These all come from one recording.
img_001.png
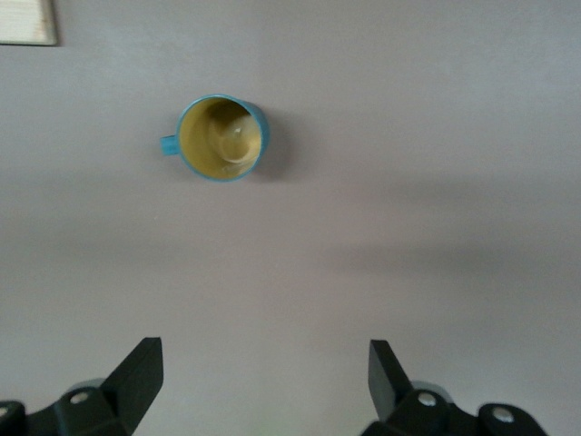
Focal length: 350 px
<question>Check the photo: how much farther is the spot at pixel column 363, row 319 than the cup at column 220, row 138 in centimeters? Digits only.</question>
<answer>6.4</answer>
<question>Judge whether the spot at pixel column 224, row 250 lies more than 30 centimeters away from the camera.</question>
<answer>yes</answer>
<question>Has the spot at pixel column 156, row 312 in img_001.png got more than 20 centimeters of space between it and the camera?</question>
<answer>yes</answer>
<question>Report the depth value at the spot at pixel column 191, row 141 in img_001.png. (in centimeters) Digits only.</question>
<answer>36.6</answer>
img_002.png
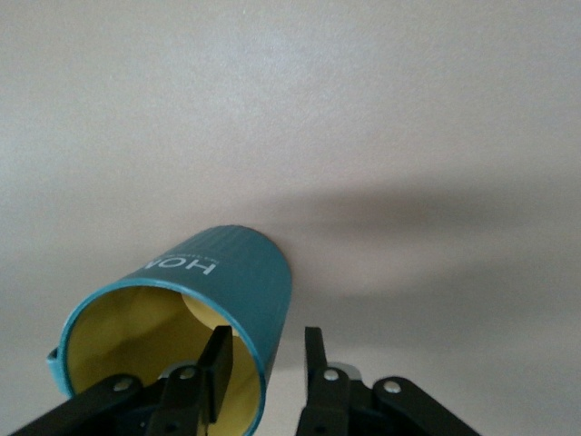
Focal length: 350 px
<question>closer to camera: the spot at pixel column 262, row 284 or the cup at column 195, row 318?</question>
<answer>spot at pixel column 262, row 284</answer>
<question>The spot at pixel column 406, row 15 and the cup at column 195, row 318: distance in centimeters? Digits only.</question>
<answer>21.4</answer>
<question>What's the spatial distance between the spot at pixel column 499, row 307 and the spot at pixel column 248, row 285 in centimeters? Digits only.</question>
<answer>15.1</answer>
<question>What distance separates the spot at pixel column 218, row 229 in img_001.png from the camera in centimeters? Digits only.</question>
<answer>45.9</answer>
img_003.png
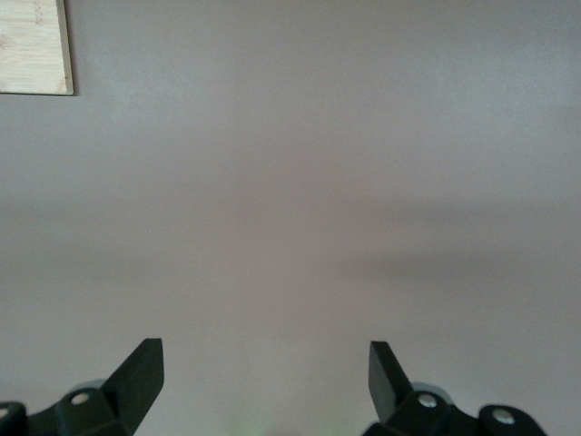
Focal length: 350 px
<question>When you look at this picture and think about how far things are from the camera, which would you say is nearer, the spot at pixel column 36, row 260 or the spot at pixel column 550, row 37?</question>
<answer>spot at pixel column 550, row 37</answer>
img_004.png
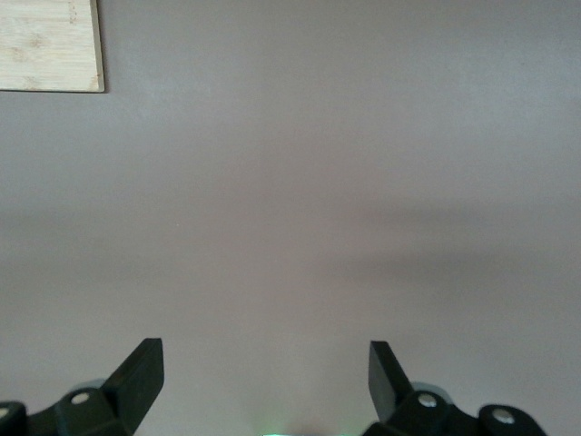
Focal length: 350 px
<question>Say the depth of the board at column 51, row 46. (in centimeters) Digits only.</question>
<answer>50.0</answer>
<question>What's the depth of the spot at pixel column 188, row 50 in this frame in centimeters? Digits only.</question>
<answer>50.9</answer>
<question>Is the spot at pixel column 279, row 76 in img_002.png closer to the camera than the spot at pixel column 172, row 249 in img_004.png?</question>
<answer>yes</answer>
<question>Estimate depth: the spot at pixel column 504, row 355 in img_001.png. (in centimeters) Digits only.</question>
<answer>49.3</answer>
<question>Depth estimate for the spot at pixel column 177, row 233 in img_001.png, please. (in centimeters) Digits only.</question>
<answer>46.4</answer>
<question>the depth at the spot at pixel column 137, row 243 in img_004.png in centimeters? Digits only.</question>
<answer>58.0</answer>
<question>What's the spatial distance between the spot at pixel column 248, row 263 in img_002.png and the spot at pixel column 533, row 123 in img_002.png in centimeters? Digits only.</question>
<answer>16.5</answer>
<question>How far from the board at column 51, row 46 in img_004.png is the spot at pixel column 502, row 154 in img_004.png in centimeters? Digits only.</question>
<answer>69.0</answer>
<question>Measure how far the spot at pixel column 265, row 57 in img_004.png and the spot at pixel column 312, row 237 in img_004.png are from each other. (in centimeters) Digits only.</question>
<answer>28.3</answer>
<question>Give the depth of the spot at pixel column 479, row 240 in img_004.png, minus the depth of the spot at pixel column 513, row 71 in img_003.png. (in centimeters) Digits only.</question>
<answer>7.5</answer>
